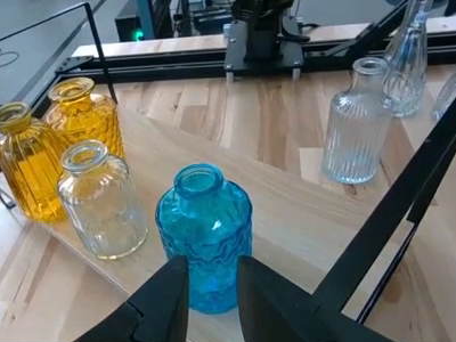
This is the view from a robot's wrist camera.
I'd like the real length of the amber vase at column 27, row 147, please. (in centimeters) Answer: Approximately 11.6 centimeters.
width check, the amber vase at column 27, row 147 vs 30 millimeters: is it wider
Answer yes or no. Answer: Yes.
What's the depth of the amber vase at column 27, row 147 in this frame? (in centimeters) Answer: Approximately 32.5 centimeters.
